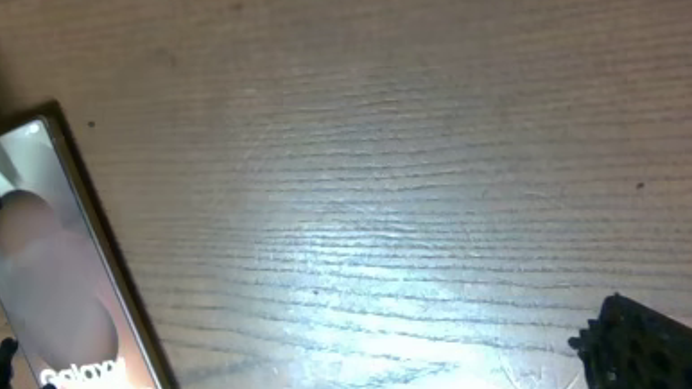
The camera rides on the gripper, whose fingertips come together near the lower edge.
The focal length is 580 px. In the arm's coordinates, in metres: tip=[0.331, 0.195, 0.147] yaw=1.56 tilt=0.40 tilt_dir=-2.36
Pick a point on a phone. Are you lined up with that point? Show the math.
Phone: at (51, 260)
Where the gripper would land: (388, 187)
Error right in the picture ≈ -0.164 m
Error up in the picture ≈ -0.046 m
Picture right, in the arm's axes = (cos(yaw), sin(yaw)) = (cos(1.56), sin(1.56)) = (0.011, 1.000)
Picture up, in the arm's axes = (-sin(yaw), cos(yaw)) = (-1.000, 0.011)
Move = error right × picture right + error up × picture up = -0.164 × (0.011, 1.000) + (-0.046) × (-1.000, 0.011) = (0.044, -0.165) m
Target = tip + move = (0.331, 0.195) + (0.044, -0.165) = (0.375, 0.030) m
Length of the move = √(0.044² + (-0.165)²) = 0.171 m
Lined up (within 0.02 m)? 0.171 ≥ 0.02, so no
